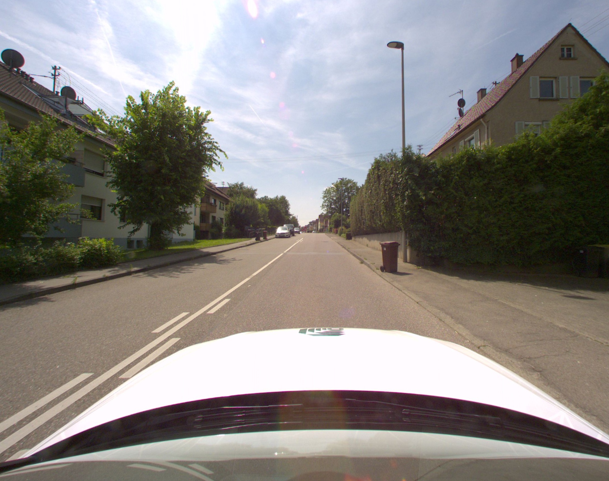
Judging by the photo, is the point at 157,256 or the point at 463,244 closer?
the point at 463,244

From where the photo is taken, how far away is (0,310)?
5.40 m

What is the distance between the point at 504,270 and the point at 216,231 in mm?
34544

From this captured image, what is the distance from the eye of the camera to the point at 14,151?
291 inches

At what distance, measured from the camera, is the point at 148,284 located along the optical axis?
7.58 m

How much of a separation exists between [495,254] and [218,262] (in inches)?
417

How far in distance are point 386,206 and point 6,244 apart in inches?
532

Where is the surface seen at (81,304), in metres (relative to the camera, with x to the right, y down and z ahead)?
(-4.42, 1.24, 5.78)

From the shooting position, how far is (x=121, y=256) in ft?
35.6

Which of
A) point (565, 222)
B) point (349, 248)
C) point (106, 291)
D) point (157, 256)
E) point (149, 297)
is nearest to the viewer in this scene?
point (149, 297)

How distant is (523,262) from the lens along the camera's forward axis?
9063mm

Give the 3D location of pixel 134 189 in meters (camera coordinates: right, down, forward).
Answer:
(-8.42, -2.54, 13.97)

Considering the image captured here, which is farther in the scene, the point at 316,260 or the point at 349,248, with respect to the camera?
the point at 349,248

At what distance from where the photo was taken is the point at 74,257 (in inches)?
358

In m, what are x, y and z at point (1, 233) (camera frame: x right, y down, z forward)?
(-8.68, -0.21, 8.33)

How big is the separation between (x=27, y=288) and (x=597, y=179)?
1611 centimetres

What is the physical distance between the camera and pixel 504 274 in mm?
8620

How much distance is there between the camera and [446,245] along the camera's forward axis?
9.19 metres

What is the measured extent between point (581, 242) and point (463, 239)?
3692 millimetres

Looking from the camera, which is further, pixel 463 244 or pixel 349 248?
pixel 349 248

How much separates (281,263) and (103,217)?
1331 cm

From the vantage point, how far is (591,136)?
787 centimetres

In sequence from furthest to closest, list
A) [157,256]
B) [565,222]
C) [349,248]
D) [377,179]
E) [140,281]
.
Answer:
[349,248], [157,256], [377,179], [565,222], [140,281]
